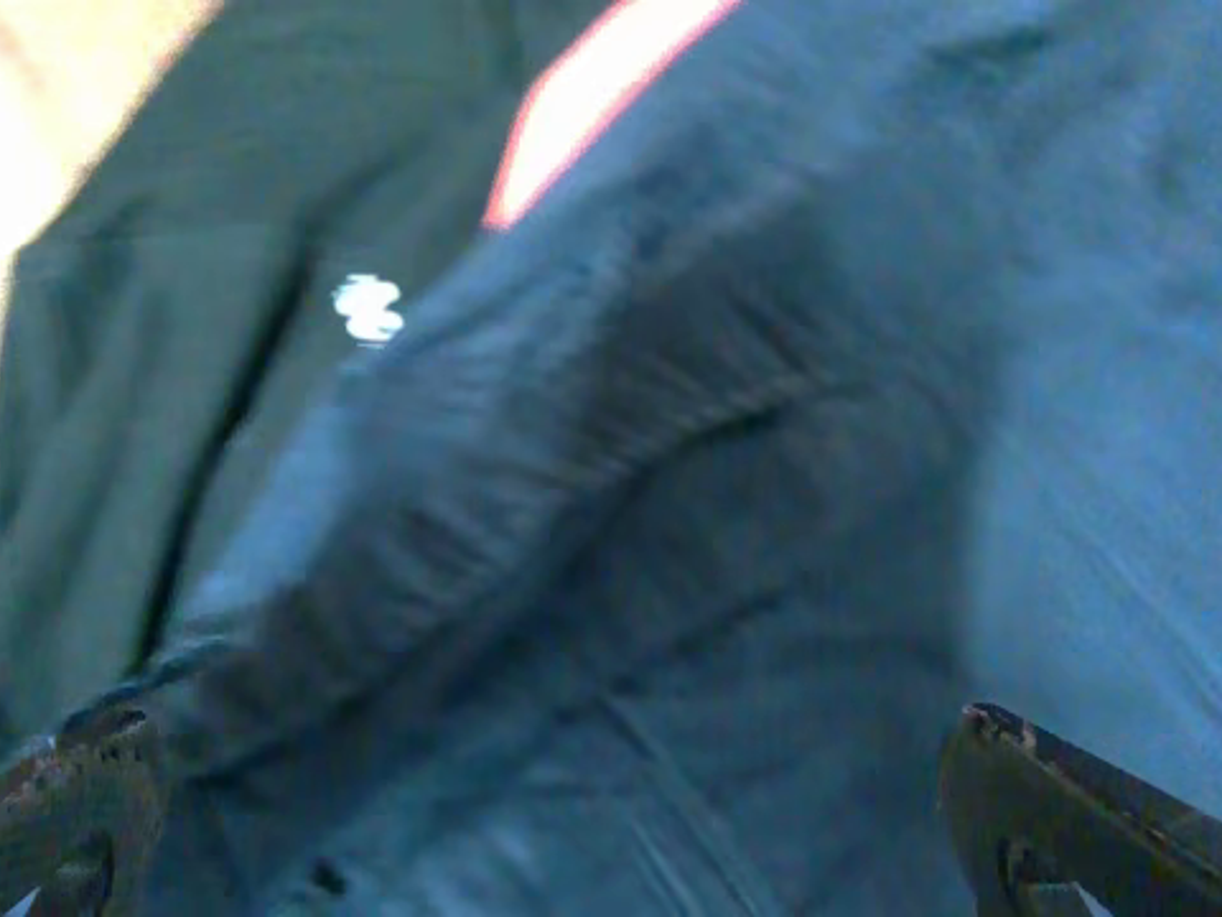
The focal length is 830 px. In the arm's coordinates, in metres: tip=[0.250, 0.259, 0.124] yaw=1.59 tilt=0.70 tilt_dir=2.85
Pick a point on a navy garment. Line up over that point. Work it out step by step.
Navy garment: pixel (851, 436)
Going straight down, the gripper lands at: (448, 692)
Offset right in the picture: about 0.103 m
Offset up in the picture: about 0.064 m
Picture right, in the arm's axes = (cos(yaw), sin(yaw)) = (cos(1.59), sin(1.59)) = (-0.019, 1.000)
Picture up, in the arm's axes = (-sin(yaw), cos(yaw)) = (-1.000, -0.019)
Move = offset right * picture right + offset up * picture up = 0.103 * (-0.019, 1.000) + 0.064 * (-1.000, -0.019) = (-0.066, 0.102) m
Goal = tip + move = (0.250, 0.259) + (-0.066, 0.102) = (0.184, 0.361) m
Distance to move = sqrt((-0.066)^2 + 0.102^2) = 0.121 m
Already lined up (within 0.02 m)? 0.121 >= 0.02, so no
